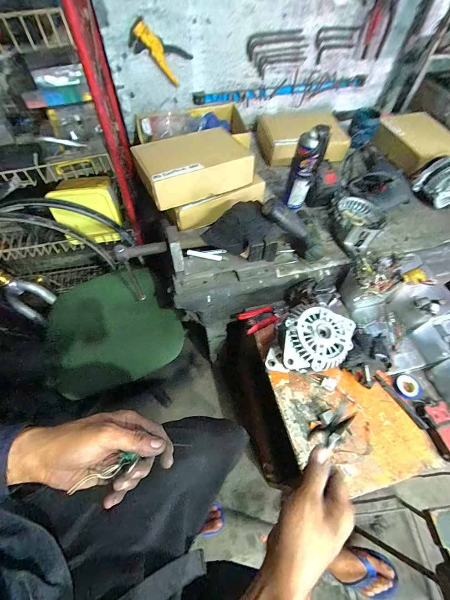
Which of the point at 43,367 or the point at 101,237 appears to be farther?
the point at 101,237

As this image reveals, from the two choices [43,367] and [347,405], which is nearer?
[347,405]

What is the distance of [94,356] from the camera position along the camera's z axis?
2.785ft

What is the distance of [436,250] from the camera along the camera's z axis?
774mm

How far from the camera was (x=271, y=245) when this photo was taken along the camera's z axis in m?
0.627

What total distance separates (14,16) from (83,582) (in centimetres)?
89.9

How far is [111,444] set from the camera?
0.289m

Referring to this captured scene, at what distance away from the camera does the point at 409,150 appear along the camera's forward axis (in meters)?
0.935

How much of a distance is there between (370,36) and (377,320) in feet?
3.131

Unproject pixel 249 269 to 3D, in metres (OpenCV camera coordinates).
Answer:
(0.061, -0.077, 0.667)

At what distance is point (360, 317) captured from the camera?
2.236 ft

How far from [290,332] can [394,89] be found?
48.96 inches

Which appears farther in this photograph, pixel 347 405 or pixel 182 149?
pixel 182 149

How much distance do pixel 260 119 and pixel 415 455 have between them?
1143 mm

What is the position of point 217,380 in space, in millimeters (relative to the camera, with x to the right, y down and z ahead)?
(-29, 327, 1076)

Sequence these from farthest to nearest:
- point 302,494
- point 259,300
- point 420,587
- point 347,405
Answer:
1. point 420,587
2. point 259,300
3. point 347,405
4. point 302,494

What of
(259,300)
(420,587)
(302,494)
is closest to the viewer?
(302,494)

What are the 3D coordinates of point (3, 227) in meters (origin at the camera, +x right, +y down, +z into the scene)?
(-0.801, -0.263, 0.964)

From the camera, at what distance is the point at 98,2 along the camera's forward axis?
66.2 centimetres

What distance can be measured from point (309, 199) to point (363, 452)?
67.2 cm

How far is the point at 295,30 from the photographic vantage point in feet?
2.739

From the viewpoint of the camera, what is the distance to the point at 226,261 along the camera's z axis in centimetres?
66.2

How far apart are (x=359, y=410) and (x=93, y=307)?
0.874 metres
